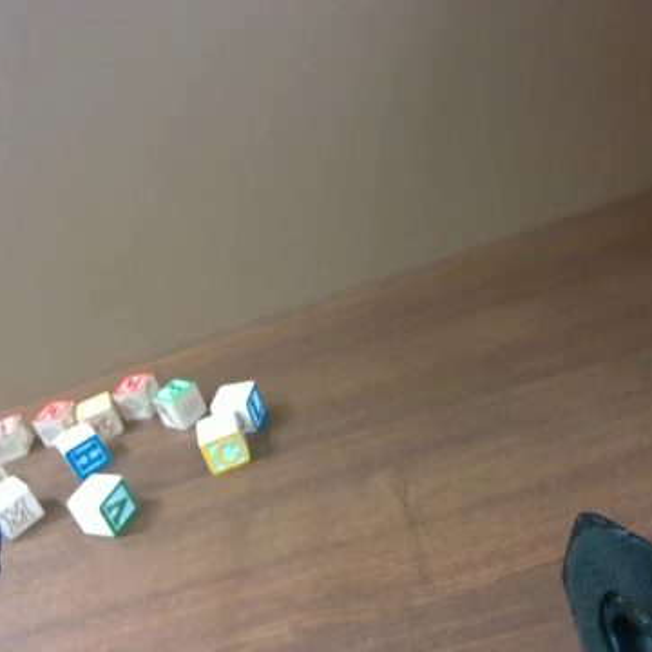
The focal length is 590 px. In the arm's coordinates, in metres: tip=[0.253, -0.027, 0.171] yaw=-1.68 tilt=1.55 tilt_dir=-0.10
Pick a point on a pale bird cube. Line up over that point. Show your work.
Pale bird cube: pixel (238, 399)
Where the gripper would land: below the picture
Gap right in the picture: about -0.088 m
Gap up in the picture: about 0.312 m
Picture right, in the arm's axes = (cos(yaw), sin(yaw)) = (cos(-1.68), sin(-1.68)) = (-0.109, -0.994)
Picture up, in the arm's axes = (-sin(yaw), cos(yaw)) = (0.994, -0.109)
Move = gap right * picture right + gap up * picture up = -0.088 * (-0.109, -0.994) + 0.312 * (0.994, -0.109) = (0.320, 0.053) m
Target = tip + move = (0.253, -0.027) + (0.320, 0.053) = (0.573, 0.026) m
Distance to move = sqrt(0.320^2 + 0.053^2) = 0.324 m
Lined up before moving (within 0.02 m)? 0.324 >= 0.02, so no
